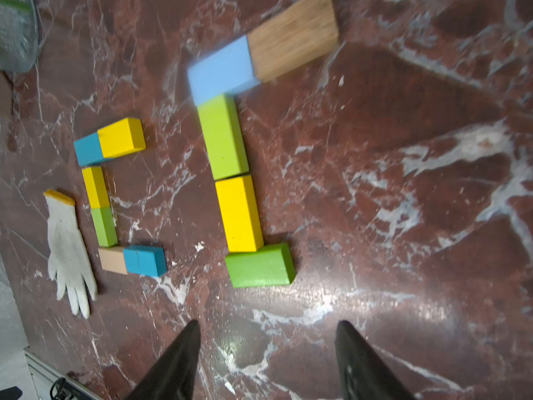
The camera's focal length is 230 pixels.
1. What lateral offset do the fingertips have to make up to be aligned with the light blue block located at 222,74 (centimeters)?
Left by 3.7 cm
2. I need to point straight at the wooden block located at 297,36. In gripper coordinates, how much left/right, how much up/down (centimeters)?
Right by 1.8 cm / up by 11.2 cm
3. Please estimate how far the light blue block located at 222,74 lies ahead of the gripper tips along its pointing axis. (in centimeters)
13.5 cm
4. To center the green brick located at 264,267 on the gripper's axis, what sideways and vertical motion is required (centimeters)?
Left by 0.4 cm / down by 4.4 cm
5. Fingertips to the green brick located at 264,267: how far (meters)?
0.095 m
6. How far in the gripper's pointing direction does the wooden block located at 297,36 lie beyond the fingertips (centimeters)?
11.3 cm
